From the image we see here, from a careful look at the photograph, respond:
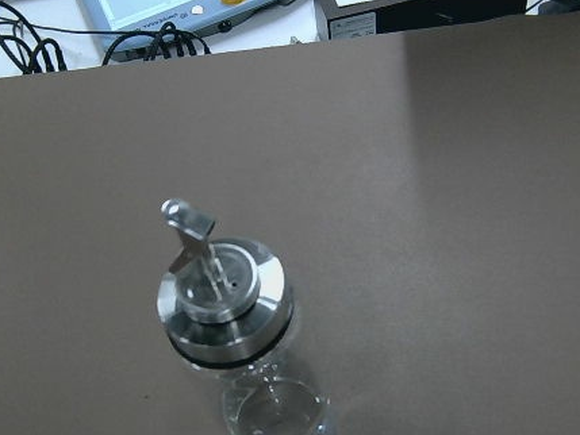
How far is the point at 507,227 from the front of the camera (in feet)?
1.433

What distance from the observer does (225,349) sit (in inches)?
9.24

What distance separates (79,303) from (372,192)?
230mm

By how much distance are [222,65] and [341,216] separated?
218mm

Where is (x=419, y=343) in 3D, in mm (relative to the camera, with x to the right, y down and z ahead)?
(82, 80, 392)

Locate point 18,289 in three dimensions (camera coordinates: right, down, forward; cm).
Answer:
(-20.2, 5.4, 46.3)

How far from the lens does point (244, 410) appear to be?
30.7cm

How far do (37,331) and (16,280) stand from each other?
0.053 metres

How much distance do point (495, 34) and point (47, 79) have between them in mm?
424

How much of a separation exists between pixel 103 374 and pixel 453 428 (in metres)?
0.224

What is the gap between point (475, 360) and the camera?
380 millimetres

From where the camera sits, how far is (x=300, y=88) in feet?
1.828

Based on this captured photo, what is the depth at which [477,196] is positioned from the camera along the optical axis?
1.499 ft

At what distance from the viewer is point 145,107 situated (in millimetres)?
571

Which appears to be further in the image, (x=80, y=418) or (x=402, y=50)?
(x=402, y=50)

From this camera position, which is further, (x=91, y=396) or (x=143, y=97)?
(x=143, y=97)

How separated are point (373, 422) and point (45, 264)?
0.274 metres

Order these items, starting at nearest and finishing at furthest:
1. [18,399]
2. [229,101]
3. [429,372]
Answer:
1. [429,372]
2. [18,399]
3. [229,101]

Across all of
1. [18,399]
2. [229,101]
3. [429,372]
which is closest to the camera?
[429,372]

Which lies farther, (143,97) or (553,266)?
(143,97)

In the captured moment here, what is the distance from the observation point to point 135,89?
0.587m

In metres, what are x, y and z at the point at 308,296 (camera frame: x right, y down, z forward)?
(0.013, 0.054, 0.425)

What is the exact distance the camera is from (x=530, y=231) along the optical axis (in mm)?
432
